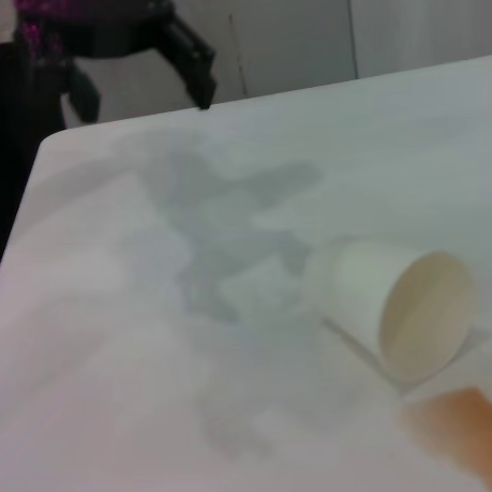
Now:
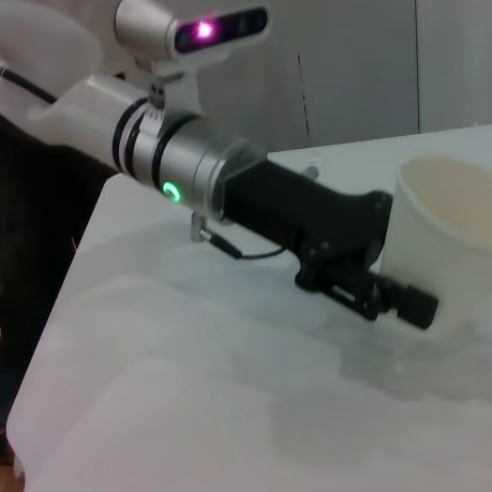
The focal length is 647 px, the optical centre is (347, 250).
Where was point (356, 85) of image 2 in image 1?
[289, 35]
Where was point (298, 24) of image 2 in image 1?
out of view
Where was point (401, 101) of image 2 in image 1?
[335, 50]
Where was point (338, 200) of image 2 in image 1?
moved
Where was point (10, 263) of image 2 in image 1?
out of view
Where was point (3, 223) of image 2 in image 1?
out of view
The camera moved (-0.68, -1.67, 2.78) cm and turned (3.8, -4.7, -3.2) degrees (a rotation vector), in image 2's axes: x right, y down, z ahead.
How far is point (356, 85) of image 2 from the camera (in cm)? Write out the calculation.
Match in image 1: (289, 35)
Lens distortion: small
Corrected for the turn = (289, 35) rotated by (-3.8, 4.7, 3.2) degrees = (353, 81)
Parallax in y = 81 - 85 = -4 px, too small to triangulate
Depth ~ 180.6 cm
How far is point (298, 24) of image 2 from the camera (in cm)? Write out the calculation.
Match in image 1: out of view, so can't triangulate
Depth ~ 171.9 cm
